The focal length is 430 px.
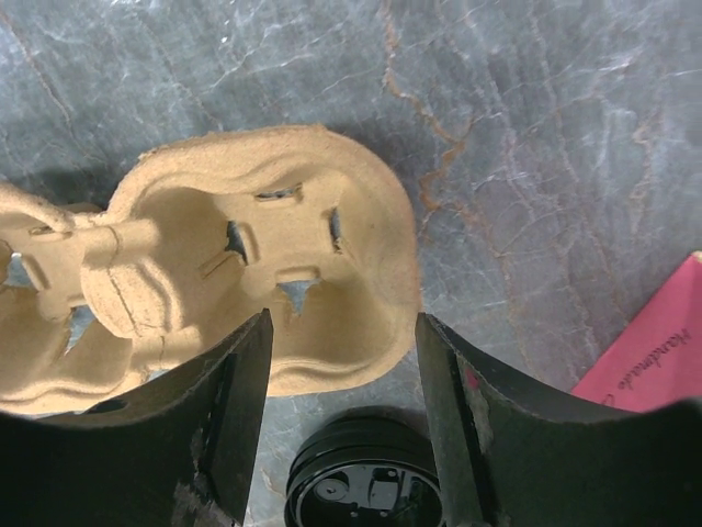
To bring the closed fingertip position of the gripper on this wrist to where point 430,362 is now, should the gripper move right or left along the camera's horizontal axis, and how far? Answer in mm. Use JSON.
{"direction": "right", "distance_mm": 25}

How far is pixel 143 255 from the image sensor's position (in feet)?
0.499

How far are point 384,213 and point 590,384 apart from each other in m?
0.152

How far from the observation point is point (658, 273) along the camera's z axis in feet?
0.620

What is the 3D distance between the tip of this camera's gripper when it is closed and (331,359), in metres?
0.028

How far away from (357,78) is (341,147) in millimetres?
46

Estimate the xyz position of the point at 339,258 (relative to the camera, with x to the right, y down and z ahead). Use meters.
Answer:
(-0.004, -0.003, 0.190)

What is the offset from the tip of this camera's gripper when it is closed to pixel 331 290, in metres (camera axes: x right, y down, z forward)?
(-0.006, -0.009, 0.042)

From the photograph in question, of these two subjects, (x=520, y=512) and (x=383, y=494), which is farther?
(x=383, y=494)

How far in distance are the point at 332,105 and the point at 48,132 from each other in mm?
119

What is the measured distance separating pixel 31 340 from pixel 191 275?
89mm

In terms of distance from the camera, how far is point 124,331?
0.167 meters

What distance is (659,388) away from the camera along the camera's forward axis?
0.171m

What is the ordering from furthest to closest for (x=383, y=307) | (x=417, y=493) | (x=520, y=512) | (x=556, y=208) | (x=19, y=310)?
1. (x=417, y=493)
2. (x=19, y=310)
3. (x=556, y=208)
4. (x=383, y=307)
5. (x=520, y=512)

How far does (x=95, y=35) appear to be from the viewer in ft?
0.514

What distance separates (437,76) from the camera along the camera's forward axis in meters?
0.156

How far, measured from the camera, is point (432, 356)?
0.122m

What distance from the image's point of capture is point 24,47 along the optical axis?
0.526 ft

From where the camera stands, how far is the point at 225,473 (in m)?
0.094

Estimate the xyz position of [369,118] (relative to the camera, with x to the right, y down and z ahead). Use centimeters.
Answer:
(0.8, -5.6, 16.5)

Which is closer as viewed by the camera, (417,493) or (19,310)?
(19,310)

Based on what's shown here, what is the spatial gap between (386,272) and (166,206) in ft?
0.277

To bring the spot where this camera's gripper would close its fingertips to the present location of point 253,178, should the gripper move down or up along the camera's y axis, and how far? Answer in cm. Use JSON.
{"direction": "up", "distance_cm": 4.8}

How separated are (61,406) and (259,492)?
14.9cm

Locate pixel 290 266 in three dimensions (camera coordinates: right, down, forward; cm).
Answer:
(-2.7, 0.1, 19.6)

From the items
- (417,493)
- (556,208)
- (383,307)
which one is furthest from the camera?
(417,493)

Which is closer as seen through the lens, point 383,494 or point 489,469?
point 489,469
